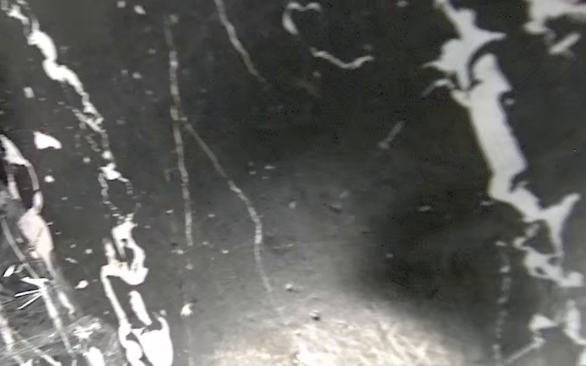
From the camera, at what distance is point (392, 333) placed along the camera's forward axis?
0.419 ft

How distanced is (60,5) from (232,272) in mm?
94

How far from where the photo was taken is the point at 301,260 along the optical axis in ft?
0.425

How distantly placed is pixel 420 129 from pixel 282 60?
0.035 metres

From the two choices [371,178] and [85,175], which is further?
[85,175]

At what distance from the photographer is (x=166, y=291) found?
0.144 metres

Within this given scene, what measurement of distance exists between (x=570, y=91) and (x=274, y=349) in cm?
9.1

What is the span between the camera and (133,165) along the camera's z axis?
13.7 centimetres

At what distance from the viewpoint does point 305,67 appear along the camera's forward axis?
0.389ft

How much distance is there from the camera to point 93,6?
0.129 metres

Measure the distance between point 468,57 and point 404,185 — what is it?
0.028m

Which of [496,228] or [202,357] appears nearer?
[496,228]

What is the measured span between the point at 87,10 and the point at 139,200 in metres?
0.056

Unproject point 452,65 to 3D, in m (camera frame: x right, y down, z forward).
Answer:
(0.032, -0.023, 0.112)

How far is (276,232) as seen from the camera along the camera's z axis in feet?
0.426

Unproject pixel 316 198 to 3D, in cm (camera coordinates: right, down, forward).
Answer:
(0.5, 0.4, 12.5)

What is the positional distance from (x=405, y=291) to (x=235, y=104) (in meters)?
0.062

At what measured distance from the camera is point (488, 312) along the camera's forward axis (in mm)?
121

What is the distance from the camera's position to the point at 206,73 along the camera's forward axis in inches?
4.93

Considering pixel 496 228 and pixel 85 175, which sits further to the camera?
pixel 85 175

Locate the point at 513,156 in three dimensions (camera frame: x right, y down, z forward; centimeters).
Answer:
(4.4, -0.5, 11.3)
